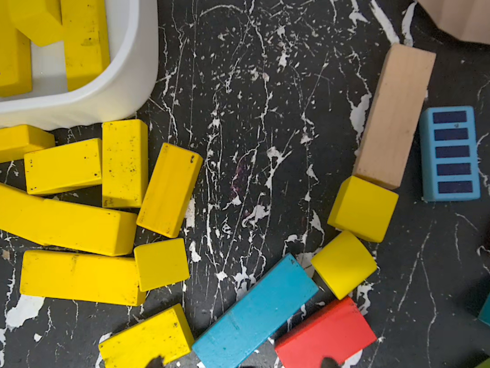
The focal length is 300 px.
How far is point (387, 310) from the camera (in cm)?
20.7
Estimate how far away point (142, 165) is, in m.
0.225
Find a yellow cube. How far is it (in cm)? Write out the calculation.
Position in the image: (362, 209)
Endpoints: (353, 233), (373, 184)
Span in the image = √((373 - 353)² + (233 - 184)²) = 53 px
Actual span ≈ 3.1 cm
Distance = focal length · actual span / span in the image = 300 · 3.1 / 53 = 17.5 cm
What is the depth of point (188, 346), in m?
0.206
